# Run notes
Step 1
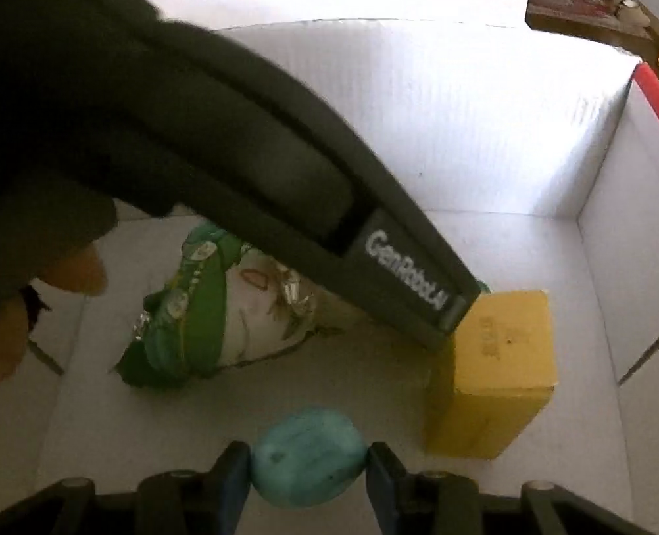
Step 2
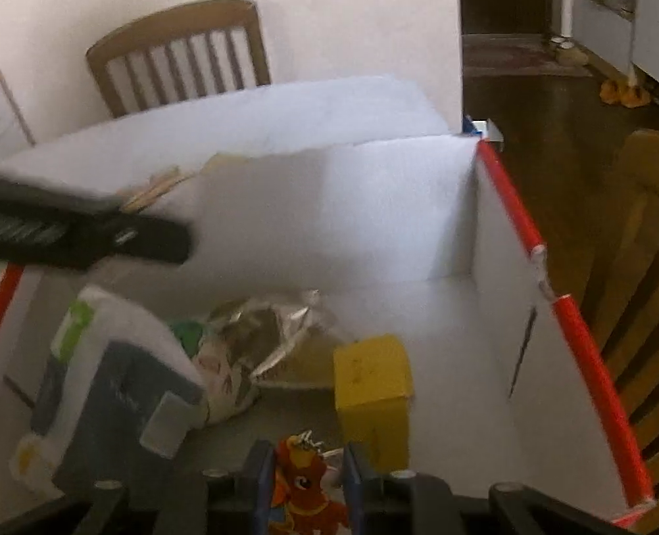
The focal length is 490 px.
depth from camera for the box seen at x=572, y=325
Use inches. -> 6.6
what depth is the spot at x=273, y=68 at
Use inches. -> 50.3
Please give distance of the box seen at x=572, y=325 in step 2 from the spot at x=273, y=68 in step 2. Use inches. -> 50.2
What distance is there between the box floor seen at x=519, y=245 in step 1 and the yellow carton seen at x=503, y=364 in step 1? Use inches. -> 5.3
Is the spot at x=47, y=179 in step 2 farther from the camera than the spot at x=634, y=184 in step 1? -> Yes
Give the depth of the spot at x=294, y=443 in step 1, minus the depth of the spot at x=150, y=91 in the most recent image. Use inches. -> -43.3
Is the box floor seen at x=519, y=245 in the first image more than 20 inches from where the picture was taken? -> No
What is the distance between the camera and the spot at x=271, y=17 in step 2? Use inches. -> 46.4
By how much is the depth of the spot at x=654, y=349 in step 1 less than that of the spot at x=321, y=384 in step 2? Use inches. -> 2.8
